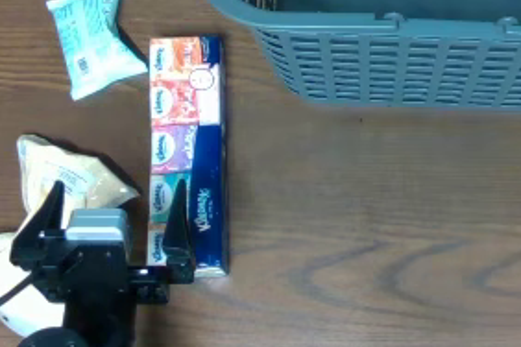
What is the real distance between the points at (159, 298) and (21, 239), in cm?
12.3
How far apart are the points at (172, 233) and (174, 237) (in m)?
0.004
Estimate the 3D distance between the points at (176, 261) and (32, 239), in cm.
11.6
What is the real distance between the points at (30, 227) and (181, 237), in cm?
12.2
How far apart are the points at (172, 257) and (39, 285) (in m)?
0.108
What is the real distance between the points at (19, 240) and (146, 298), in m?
0.114
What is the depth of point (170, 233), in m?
0.707
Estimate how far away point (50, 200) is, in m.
0.716
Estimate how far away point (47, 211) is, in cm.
70.7
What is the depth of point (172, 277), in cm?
73.9
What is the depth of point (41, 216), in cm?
70.2
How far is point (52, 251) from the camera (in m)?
0.681
